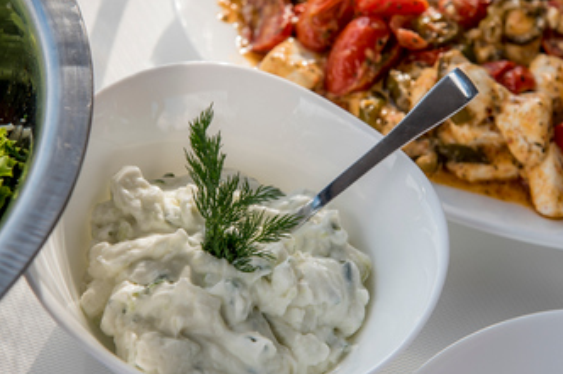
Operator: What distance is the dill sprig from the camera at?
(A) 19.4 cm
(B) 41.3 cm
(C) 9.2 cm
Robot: (B)
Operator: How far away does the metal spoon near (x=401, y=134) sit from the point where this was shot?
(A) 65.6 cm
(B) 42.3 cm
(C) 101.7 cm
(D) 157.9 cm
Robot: (B)
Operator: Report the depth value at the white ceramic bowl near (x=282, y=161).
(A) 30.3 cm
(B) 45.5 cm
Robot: (B)
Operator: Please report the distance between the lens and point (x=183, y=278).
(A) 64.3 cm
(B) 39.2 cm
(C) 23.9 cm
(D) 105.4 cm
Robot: (B)
